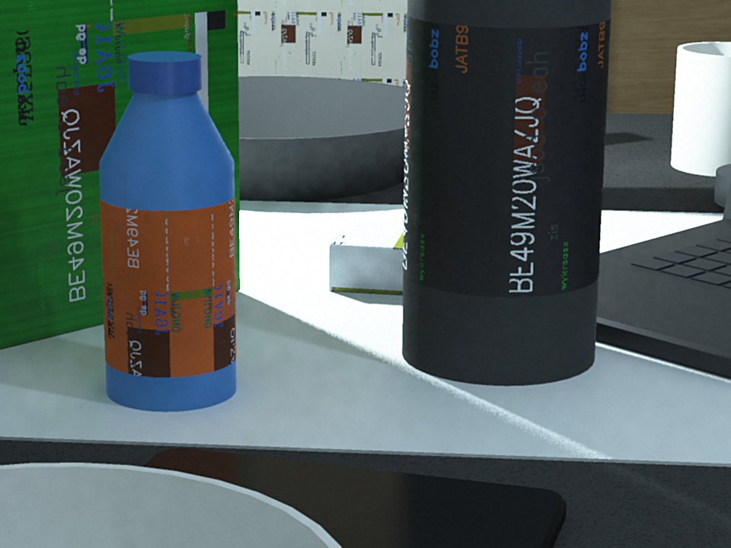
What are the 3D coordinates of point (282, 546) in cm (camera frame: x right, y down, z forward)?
(-2.2, 7.3, 46.9)

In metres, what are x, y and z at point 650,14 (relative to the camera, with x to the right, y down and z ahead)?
(0.519, -0.473, 3.207)

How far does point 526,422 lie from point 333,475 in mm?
110

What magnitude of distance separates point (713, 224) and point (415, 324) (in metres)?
0.285

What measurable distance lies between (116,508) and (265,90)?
819 millimetres

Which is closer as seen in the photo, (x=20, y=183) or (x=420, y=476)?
(x=420, y=476)

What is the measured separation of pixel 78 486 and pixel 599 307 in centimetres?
39.4

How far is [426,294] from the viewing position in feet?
2.529

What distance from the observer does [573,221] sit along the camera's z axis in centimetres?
75.5

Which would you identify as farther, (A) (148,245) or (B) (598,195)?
(B) (598,195)

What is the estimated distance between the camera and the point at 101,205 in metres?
0.724

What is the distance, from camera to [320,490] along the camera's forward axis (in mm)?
631

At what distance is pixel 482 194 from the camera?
2.438 feet

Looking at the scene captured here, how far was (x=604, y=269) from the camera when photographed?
0.905 m

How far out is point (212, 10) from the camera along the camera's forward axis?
0.854 m

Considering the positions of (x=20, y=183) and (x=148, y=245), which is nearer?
(x=148, y=245)

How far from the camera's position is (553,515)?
61.1 centimetres

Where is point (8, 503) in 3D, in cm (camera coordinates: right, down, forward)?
(-10.0, 6.5, 49.6)

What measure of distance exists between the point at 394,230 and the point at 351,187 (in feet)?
0.625

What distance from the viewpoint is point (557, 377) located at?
2.527 feet

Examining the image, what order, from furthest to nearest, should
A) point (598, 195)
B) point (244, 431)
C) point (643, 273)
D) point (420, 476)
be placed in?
point (643, 273), point (598, 195), point (244, 431), point (420, 476)

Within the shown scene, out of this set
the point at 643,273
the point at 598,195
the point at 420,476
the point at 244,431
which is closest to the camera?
the point at 420,476

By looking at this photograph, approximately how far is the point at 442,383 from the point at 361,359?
0.048m
